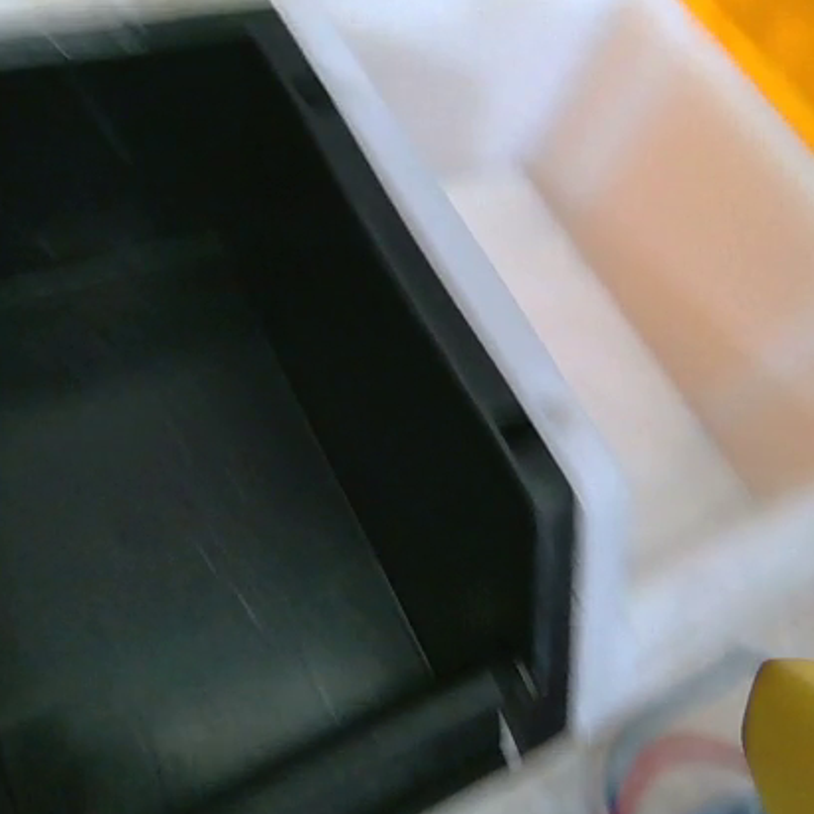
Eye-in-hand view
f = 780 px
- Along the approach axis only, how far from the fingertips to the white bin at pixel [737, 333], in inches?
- About 5.8 in.
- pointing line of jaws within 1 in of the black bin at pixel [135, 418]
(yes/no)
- No.
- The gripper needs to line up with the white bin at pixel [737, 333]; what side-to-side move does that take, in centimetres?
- 11.2 cm to the right or so.
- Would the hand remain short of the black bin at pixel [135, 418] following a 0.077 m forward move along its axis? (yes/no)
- Yes.
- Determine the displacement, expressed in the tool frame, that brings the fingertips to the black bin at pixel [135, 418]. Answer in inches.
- You'd move 2.4 in to the left, 0.9 in down and 4.7 in forward.
